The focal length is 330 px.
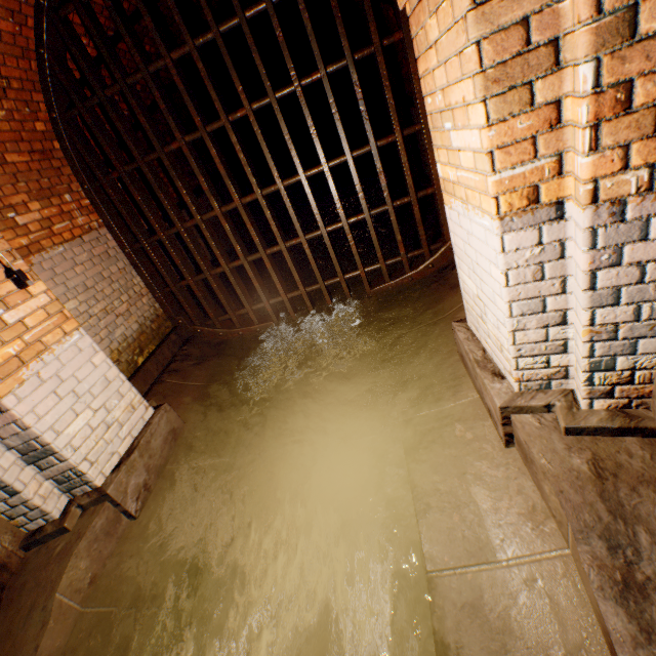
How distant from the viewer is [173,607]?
215 centimetres

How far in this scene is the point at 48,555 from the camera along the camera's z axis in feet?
7.88

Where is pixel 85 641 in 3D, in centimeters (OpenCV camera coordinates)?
(-156, 202, 211)

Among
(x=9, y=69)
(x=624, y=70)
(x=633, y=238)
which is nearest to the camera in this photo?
(x=624, y=70)

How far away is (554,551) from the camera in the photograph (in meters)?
1.62

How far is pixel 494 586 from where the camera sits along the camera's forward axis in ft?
5.35

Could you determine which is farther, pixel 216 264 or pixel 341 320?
pixel 216 264

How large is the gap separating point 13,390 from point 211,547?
185cm

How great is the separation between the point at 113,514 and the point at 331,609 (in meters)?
1.93

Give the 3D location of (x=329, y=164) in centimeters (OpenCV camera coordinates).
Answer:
(2, -199, 399)

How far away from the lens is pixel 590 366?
1.60m

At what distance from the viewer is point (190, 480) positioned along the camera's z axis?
119 inches

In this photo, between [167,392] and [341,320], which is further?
[341,320]

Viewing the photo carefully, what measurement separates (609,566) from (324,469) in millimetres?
1851

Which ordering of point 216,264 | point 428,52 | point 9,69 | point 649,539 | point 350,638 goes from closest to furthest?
point 649,539
point 428,52
point 350,638
point 9,69
point 216,264

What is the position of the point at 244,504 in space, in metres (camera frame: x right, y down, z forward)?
(-0.70, 1.49, 2.76)

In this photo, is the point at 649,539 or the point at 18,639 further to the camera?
the point at 18,639

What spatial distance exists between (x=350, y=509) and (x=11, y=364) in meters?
2.66

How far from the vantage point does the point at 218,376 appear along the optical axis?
14.5 ft

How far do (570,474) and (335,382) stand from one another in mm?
2357

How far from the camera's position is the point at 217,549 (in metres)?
2.51

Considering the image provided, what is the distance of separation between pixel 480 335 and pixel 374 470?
1.32 m

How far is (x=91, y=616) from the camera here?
2.23 m
